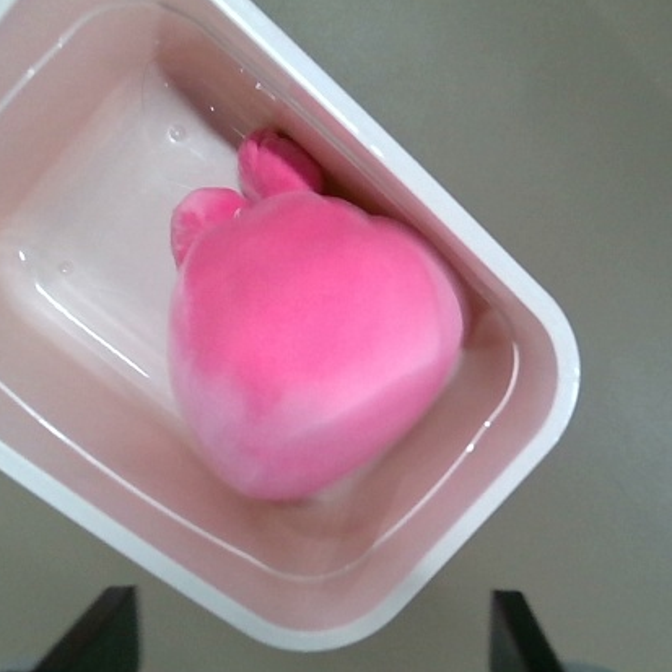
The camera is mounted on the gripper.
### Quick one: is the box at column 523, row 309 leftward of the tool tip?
no

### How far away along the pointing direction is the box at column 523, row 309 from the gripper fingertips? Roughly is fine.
Estimated 17 cm.

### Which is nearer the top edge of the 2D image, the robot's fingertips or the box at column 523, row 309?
The box at column 523, row 309 is nearer the top of the 2D image than the robot's fingertips.

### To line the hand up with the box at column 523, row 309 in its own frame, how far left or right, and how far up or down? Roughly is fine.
Shift 9 cm right and 8 cm up.

